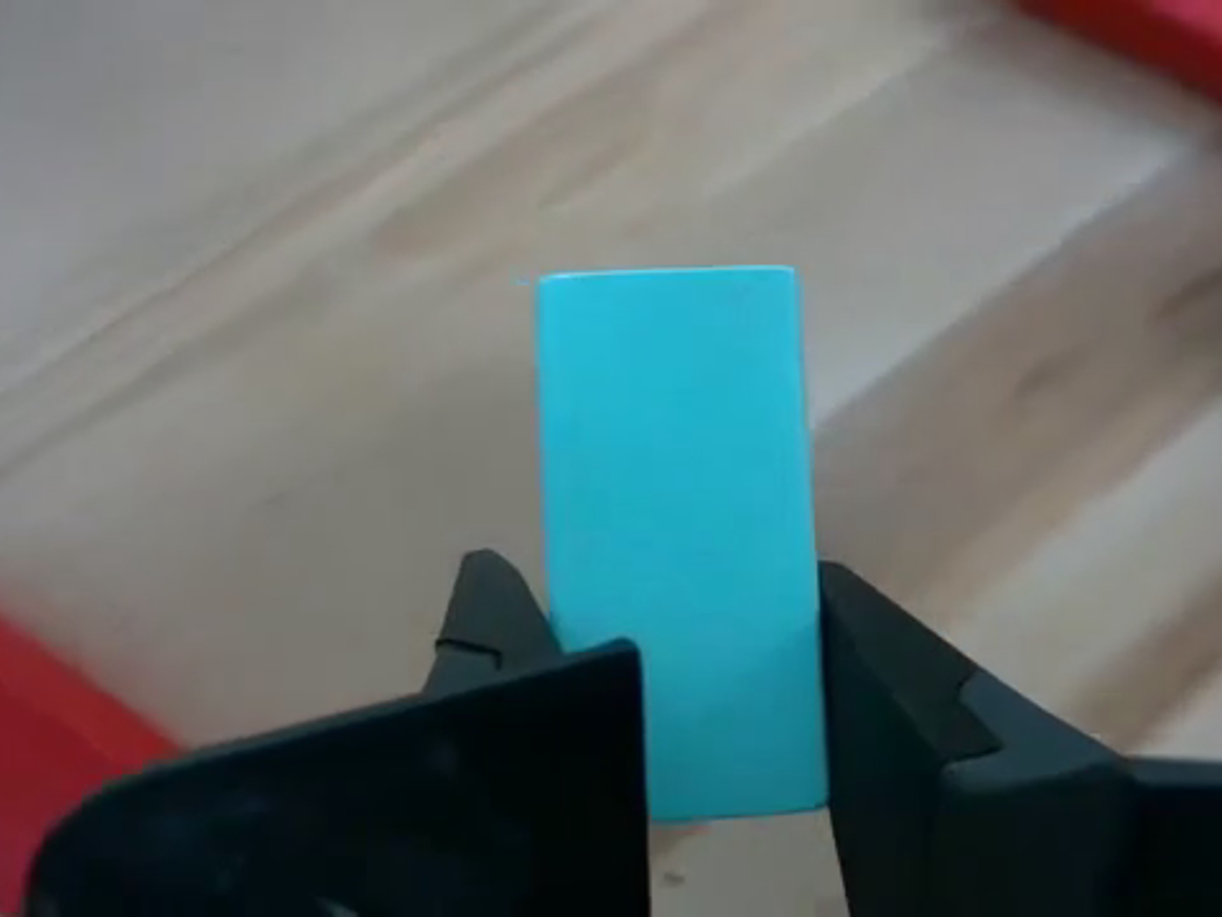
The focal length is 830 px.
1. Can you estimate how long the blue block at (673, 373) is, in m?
0.059 meters
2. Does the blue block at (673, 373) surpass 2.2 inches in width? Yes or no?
No
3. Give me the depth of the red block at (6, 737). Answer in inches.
4.2 inches
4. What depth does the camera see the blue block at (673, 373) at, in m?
0.090 meters
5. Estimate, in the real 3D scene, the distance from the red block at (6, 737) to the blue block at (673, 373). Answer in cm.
9.9 centimeters
